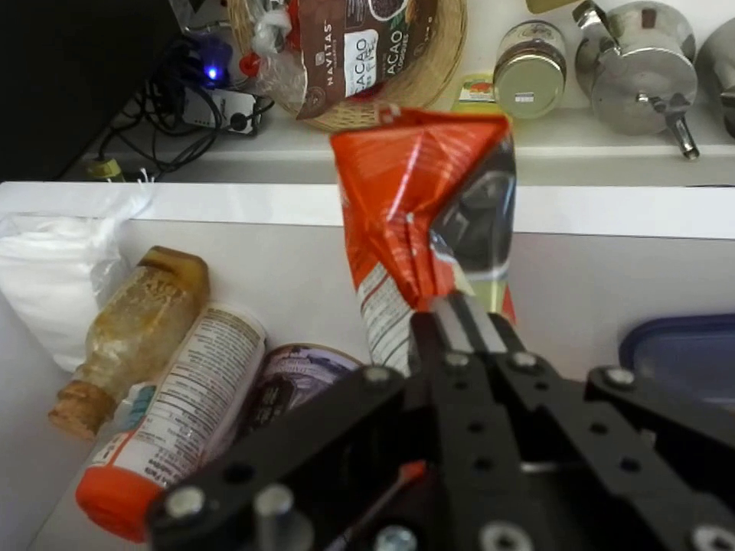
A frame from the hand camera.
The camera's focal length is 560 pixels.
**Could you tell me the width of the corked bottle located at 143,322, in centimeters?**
4.6 centimeters.

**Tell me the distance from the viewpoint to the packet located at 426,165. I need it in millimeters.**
188 millimeters.

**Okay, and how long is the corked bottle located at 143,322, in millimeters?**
118 millimeters.

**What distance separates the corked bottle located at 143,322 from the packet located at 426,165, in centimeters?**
19.8 centimeters.

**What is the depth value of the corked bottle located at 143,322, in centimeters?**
31.3 centimeters.

